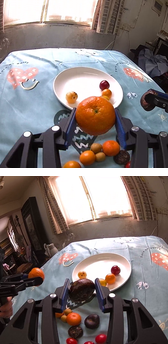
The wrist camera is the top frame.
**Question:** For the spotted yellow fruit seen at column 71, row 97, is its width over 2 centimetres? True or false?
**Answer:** True

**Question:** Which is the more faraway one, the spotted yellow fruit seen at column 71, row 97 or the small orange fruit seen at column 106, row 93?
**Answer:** The small orange fruit

